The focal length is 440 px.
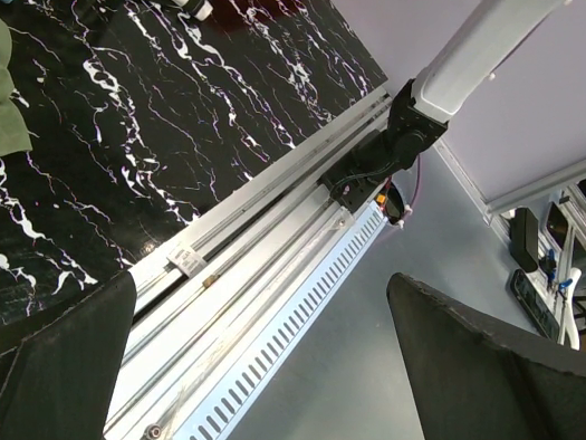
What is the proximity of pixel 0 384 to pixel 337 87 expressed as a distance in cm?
72.7

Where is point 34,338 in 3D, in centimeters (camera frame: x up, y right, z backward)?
(-2.4, -5.2, -8.4)

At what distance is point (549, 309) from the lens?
0.887 metres

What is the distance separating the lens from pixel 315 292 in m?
0.517

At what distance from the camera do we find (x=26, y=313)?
1.046ft

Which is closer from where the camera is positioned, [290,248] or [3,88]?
[3,88]

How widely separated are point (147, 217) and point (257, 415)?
21.7 cm

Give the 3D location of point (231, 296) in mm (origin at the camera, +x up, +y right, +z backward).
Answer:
(-78, -63, -442)

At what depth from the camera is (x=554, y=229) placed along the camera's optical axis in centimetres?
110.0

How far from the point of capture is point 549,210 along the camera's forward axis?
1.123 metres

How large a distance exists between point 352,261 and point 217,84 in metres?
0.290

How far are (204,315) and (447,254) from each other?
0.476 metres

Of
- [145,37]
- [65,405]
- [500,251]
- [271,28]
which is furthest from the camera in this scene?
[500,251]

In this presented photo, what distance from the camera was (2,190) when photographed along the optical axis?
13.52 inches

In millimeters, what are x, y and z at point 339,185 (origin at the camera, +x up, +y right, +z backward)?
(47, 65, -615)

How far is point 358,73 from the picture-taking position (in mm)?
810

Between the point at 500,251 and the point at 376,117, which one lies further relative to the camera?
the point at 500,251

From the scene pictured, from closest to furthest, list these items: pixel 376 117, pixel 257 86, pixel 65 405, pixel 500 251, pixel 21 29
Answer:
pixel 65 405 → pixel 21 29 → pixel 257 86 → pixel 376 117 → pixel 500 251

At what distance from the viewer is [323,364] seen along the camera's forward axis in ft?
1.573

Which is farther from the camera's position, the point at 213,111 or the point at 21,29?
the point at 213,111

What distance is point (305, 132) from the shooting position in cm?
63.4

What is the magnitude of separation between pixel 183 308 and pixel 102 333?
0.298 meters
